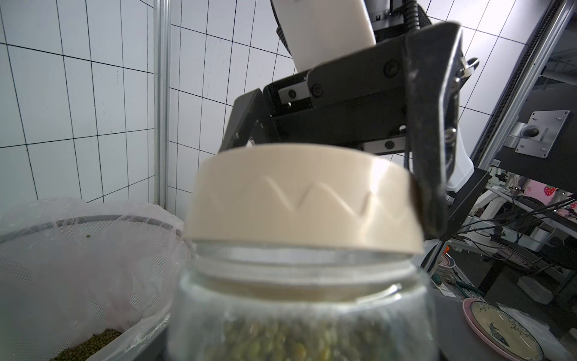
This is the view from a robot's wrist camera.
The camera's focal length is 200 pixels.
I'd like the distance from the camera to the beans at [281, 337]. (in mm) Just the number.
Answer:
42
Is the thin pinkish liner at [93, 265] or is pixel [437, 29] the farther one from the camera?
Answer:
thin pinkish liner at [93, 265]
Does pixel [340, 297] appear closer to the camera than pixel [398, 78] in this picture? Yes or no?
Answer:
yes
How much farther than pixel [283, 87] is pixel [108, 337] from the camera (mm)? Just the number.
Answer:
219
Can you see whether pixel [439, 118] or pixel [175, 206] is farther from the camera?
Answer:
pixel [175, 206]
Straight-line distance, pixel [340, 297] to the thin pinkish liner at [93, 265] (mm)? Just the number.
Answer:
417
